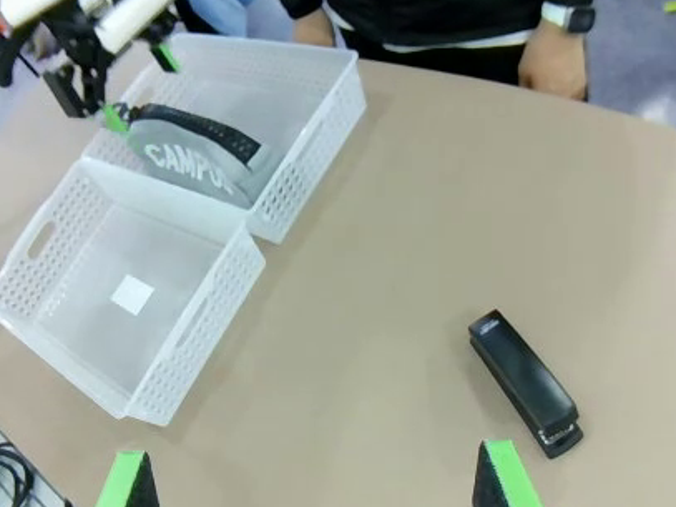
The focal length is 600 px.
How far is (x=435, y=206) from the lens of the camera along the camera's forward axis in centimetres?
56.8

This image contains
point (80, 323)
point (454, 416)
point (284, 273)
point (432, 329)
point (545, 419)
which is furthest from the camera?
point (80, 323)

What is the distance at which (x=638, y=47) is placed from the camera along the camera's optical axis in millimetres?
1725

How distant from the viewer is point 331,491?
465 millimetres

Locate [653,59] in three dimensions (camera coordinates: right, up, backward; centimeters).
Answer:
(100.9, 62.9, -168.4)

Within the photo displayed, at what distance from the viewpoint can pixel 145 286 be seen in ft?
2.10

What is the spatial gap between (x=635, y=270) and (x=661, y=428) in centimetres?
13.6

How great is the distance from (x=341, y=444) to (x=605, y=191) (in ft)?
1.07

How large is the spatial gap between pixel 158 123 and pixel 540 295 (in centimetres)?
43.0

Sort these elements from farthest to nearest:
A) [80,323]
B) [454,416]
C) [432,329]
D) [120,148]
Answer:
[120,148] → [80,323] → [432,329] → [454,416]

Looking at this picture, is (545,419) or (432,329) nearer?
(545,419)

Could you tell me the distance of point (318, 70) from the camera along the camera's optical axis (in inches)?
25.60

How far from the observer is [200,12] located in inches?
83.41

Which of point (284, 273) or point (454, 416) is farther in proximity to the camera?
point (284, 273)

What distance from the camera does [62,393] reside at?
2.004 feet

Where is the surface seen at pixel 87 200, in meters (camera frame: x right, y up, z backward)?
(-0.309, 0.069, -0.703)

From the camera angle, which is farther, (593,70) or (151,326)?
(593,70)

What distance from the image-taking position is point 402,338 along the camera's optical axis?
51.3cm

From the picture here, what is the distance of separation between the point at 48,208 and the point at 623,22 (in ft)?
6.17

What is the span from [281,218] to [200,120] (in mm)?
132

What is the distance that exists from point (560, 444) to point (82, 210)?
0.59 meters

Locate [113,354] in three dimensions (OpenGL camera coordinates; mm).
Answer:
(-239, -107, -608)

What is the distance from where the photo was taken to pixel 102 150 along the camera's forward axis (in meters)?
0.70
